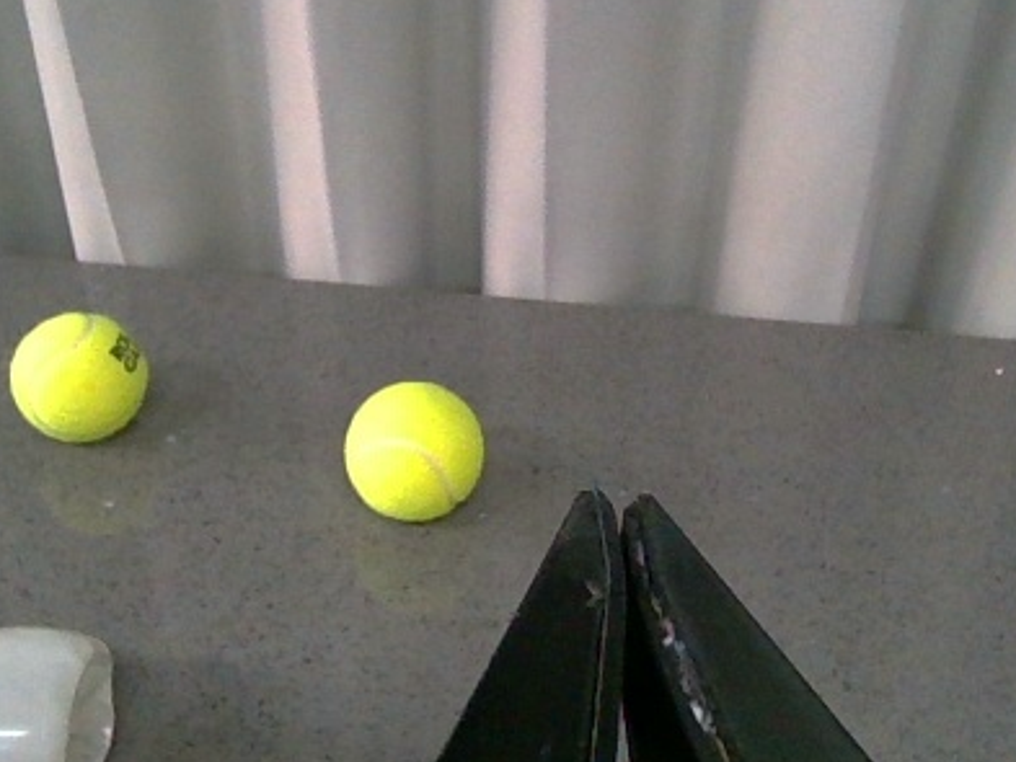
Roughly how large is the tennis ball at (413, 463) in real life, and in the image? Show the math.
Actual span ≈ 6.6 cm
Endpoints: (413, 383), (413, 520)
Span in the image = 520 − 383 = 137 px
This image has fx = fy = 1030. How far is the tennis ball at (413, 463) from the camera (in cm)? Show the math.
Distance from the camera = focal length × actual span / span in the image = 1030 × 6.6 / 137 = 49.6 cm
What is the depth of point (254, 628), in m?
0.453
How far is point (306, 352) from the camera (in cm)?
64.7
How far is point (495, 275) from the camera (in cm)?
71.8
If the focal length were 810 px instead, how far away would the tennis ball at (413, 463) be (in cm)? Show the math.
Distance from the camera = focal length × actual span / span in the image = 810 × 6.6 / 137 = 39.0 cm
